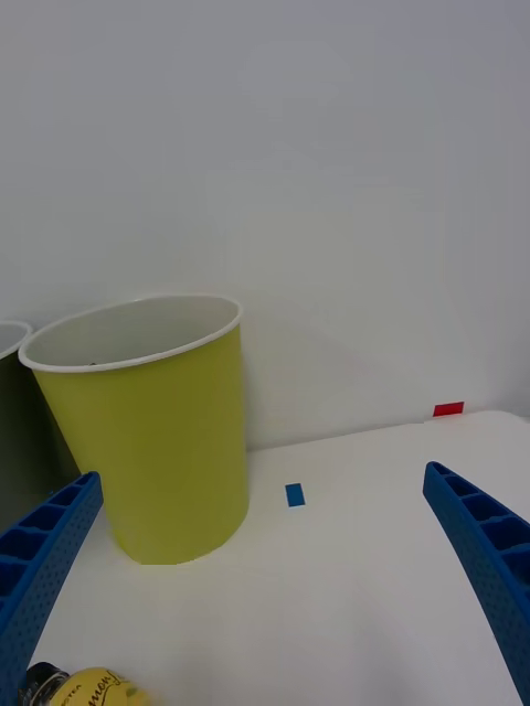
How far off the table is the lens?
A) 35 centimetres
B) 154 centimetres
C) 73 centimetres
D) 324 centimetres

A)

